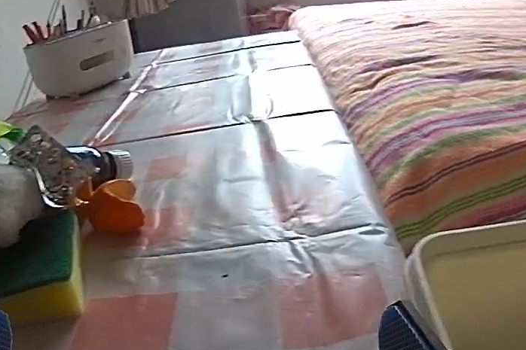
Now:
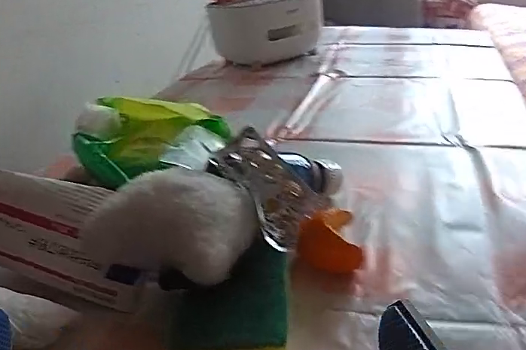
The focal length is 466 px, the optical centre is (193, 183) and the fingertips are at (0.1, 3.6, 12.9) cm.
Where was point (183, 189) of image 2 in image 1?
out of view
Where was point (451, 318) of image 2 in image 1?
[226, 244]
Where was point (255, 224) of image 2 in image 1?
[39, 194]
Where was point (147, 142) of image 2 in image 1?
out of view
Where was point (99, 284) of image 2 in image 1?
out of view
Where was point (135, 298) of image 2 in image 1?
out of view
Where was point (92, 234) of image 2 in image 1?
out of view
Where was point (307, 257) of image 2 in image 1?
[97, 224]
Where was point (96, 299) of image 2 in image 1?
out of view
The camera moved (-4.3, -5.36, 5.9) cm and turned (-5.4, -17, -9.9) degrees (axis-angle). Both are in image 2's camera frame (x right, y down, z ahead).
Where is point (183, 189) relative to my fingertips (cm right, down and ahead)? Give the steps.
In image 1: out of view, so can't triangulate
Estimated depth ≈ 25.7 cm
Right of the camera = (x − centre x) × depth / focal length = (183 − 193) × 25.7 / 466 = -0.6 cm
Down from the camera = (y − centre y) × depth / focal length = (189 − 183) × 25.7 / 466 = 0.3 cm
Offset = (right, down, depth) − fingertips = (-0.6, 0.3, 25.7) − (0.1, 3.6, 12.9) = (-0.7, -3.3, 12.8) cm
Between the fingers? no
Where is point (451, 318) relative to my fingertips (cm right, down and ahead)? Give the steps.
In image 1: (226, 244)
Lens distortion: too large to triangulate
Estimated depth ≈ 22.7 cm
Right of the camera ≈ 14.7 cm
Down from the camera ≈ 7.7 cm
Offset = (right, down, depth) − fingertips = (14.7, 7.7, 22.7) − (0.1, 3.6, 12.9) = (14.6, 4.1, 9.8) cm
Between the fingers? no
